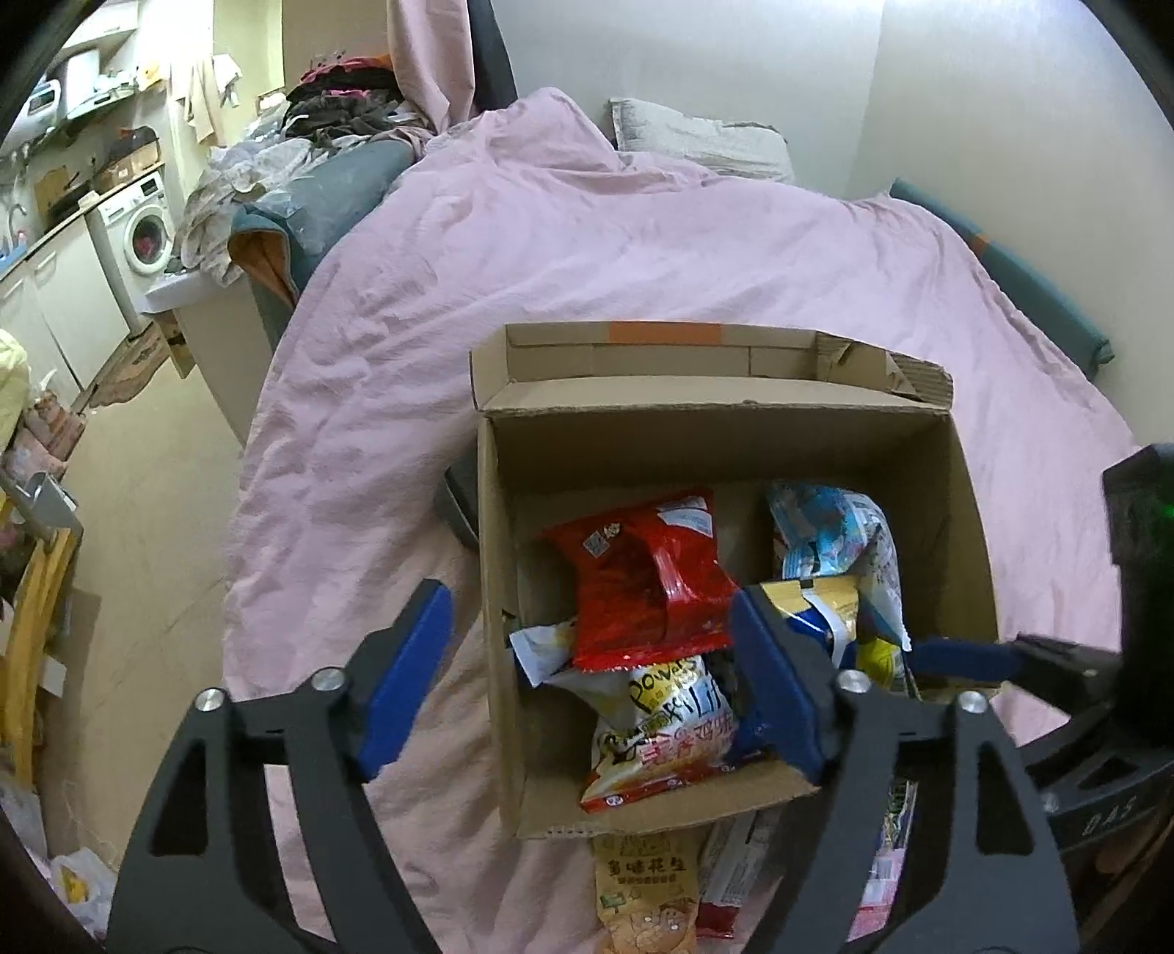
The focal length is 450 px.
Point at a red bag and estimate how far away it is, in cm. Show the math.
Location: (654, 588)
Edge pixels: (577, 601), (720, 566)
Size in the image = √((720 - 577)² + (601 - 566)²) = 147 px
Real size ≈ 7.7 cm
Distance = focal length · real size / size in the image = 450 · 7.7 / 147 = 23.6 cm
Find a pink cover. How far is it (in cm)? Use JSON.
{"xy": [519, 216], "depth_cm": 59.3}
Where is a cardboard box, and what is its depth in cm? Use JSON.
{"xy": [596, 415], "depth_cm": 19.9}
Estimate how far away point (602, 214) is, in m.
0.70
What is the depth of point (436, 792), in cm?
19.4
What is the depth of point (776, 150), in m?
1.16
